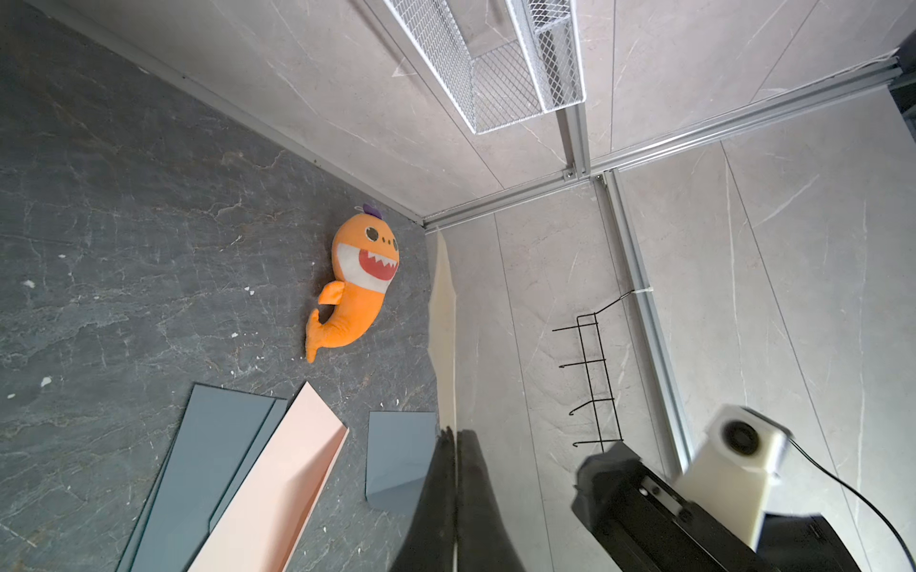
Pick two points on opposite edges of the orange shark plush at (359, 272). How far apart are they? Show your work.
True size ≈ 21.3 cm
Opposite edges: (336, 347), (378, 212)
Apparent size = √((378 - 336)² + (347 - 212)²) = 141 px
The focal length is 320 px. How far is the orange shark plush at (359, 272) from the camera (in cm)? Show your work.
Distance = focal length × true size / apparent size = 320 × 21.3 / 141 = 48.3 cm
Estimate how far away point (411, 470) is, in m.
0.600
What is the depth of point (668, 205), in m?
0.700
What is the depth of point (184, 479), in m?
0.294
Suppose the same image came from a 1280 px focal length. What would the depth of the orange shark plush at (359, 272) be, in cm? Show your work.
Distance = focal length × true size / apparent size = 1280 × 21.3 / 141 = 193.4 cm
